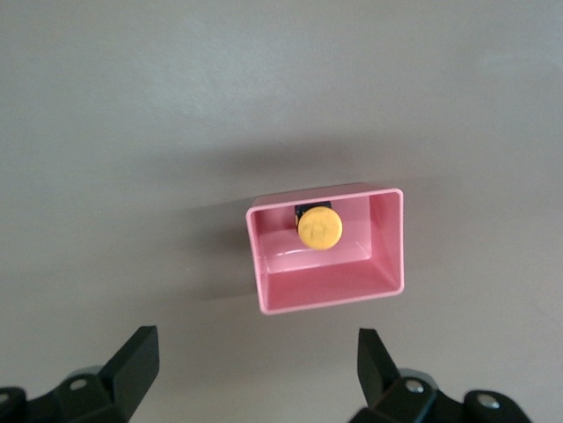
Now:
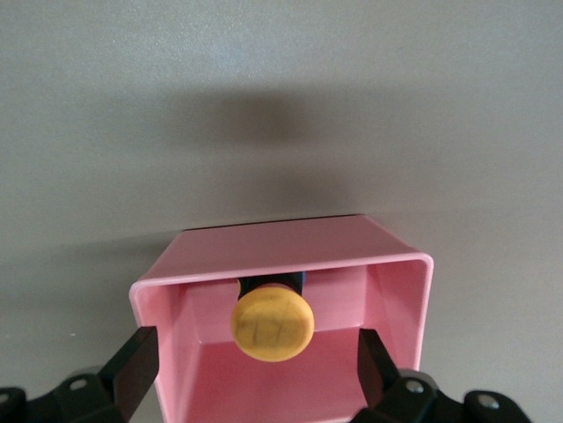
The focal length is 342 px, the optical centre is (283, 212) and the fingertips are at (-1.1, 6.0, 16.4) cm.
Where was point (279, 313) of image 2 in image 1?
[324, 218]
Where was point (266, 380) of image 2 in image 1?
[313, 285]
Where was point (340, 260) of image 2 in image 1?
[352, 193]
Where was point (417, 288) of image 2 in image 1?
[396, 208]
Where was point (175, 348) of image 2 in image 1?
[260, 257]
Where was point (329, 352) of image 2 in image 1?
[350, 271]
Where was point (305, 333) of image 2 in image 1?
[338, 230]
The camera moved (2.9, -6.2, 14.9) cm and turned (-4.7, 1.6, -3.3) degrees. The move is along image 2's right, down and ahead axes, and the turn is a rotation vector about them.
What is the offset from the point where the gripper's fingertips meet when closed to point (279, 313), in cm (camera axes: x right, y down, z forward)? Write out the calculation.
In image 1: (324, 218)
Lens distortion: small
Corrected for the turn = (324, 218) rotated by (4.7, -1.6, 3.3) degrees = (315, 192)
Shift in y = 192 - 313 = -121 px
Pixels from centre = 192 - 212 = -20 px
Depth = (focal length × move down - pixels from centre × move ahead) / shift = (342 × (-6.2) - (-20) × 14.9) / (-121) = (-2120.4 - (-298)) / (-121) = -1822.4 / (-121) = 15.1 cm
Right of the camera = (x - centre x) × depth / focal length = (279 - 283) × 15.1 / 342 = -0.2 cm
Down from the camera = (y - centre y) × depth / focal length = (313 - 212) × 15.1 / 342 = 4.5 cm
Offset = (right, down, depth) - fingertips = (-0.2, 4.5, 15.1) - (-1.1, 6.0, 16.4) = (0.9, -1.5, -1.3) cm
Between the fingers? maybe
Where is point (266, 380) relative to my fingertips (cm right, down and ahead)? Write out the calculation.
In image 1: (313, 285)
Lens distortion: small
Corrected for the turn = (313, 285) rotated by (4.7, -1.6, 3.3) degrees = (300, 257)
Shift in y = 257 - 380 = -123 px
Pixels from centre = 257 - 212 = 45 px
Depth = (focal length × move down - pixels from centre × move ahead) / shift = (342 × (-6.2) - 45 × 14.9) / (-123) = (-2120.4 - 670.5) / (-123) = -2790.9 / (-123) = 22.7 cm
Right of the camera = (x - centre x) × depth / focal length = (266 - 283) × 22.7 / 342 = -1.1 cm
Down from the camera = (y - centre y) × depth / focal length = (380 - 212) × 22.7 / 342 = 11.2 cm
Offset = (right, down, depth) - fingertips = (-1.1, 11.2, 22.7) - (-1.1, 6.0, 16.4) = (0.0, 5.2, 6.3) cm
Between the fingers? no
